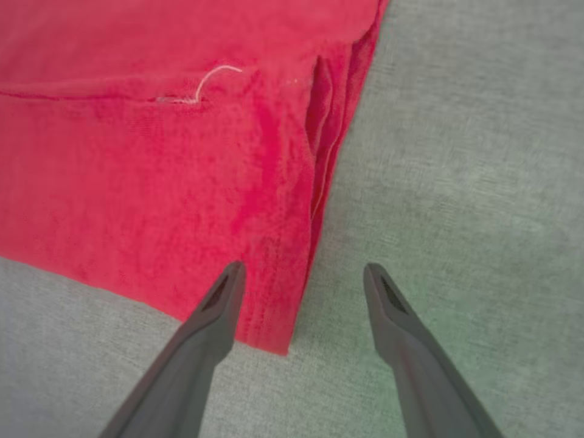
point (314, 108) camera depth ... 4.8 in
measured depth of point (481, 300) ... 4.7 in
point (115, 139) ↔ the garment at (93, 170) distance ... 0.7 in
